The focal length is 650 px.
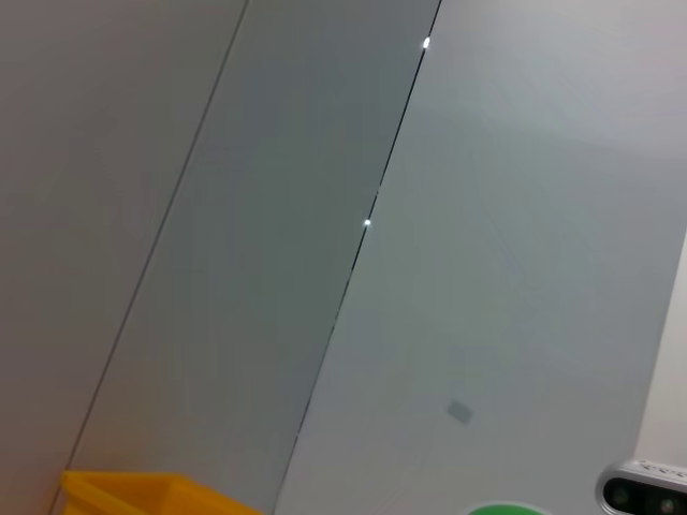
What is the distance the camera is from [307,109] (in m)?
0.713

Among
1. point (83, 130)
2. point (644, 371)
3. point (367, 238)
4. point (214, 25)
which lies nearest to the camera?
point (83, 130)

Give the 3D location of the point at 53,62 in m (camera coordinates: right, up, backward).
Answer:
(-0.183, 0.128, -0.426)

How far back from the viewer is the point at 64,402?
49.8cm

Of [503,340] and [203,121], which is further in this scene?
[503,340]

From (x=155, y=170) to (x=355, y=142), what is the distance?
36.0cm

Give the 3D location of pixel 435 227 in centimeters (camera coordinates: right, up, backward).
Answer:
(13.5, 4.4, -89.4)

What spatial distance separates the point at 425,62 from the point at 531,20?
0.157m

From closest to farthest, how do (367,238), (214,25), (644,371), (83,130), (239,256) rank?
(83,130) < (214,25) < (239,256) < (644,371) < (367,238)

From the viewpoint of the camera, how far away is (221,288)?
64.4cm

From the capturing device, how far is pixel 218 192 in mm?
605

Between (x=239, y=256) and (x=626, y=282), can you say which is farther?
(x=626, y=282)

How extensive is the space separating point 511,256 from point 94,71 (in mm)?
574

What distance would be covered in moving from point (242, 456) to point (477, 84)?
595mm

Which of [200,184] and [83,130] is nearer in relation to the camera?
[83,130]

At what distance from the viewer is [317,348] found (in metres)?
0.870

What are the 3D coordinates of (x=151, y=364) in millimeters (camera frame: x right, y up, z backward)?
(-162, -92, -576)

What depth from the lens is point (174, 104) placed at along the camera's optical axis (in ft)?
1.740

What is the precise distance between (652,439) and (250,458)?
0.811 m

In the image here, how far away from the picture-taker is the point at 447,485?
805mm

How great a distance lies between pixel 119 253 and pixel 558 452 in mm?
557

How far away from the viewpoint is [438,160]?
919 millimetres

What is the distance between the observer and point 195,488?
58.9 centimetres
